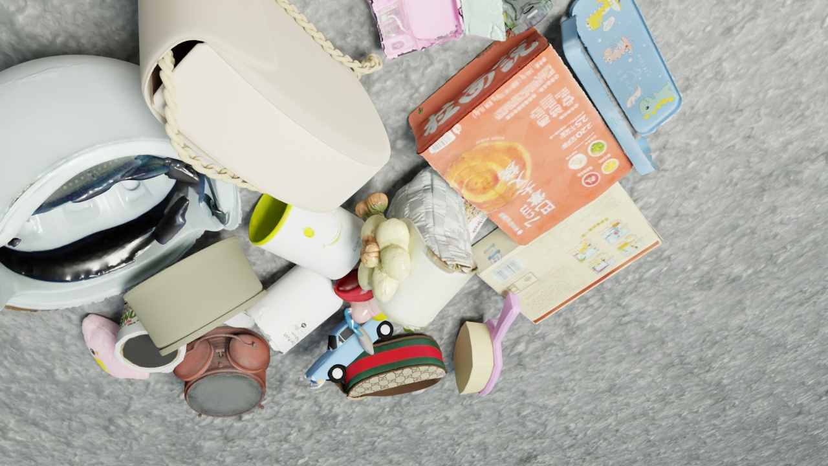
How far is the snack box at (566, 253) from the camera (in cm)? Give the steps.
Endpoints: (490, 287), (630, 197)
Real size ~ 22.1 cm
Apparent size = sqrt((630 - 490)**2 + (287 - 197)**2) = 166 px
Focal length ~ 590 px
Distance = focal length * real size / apparent size = 590 * 22.1 / 166 = 78.5 cm
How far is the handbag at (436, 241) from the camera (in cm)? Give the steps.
Endpoints: (477, 211), (385, 314)
Real size ~ 15.1 cm
Apparent size = sqrt((477 - 385)**2 + (314 - 211)**2) = 138 px
Distance = focal length * real size / apparent size = 590 * 15.1 / 138 = 64.6 cm
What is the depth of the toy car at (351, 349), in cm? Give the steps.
Endpoints: (306, 378), (383, 315)
Real size ~ 13.2 cm
Apparent size = sqrt((383 - 306)**2 + (378 - 315)**2) = 99 px
Distance = focal length * real size / apparent size = 590 * 13.2 / 99 = 78.7 cm
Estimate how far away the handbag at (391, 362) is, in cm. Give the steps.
Endpoints: (338, 385), (444, 365)
Real size ~ 16.3 cm
Apparent size = sqrt((444 - 338)**2 + (385 - 365)**2) = 108 px
Distance = focal length * real size / apparent size = 590 * 16.3 / 108 = 89.0 cm
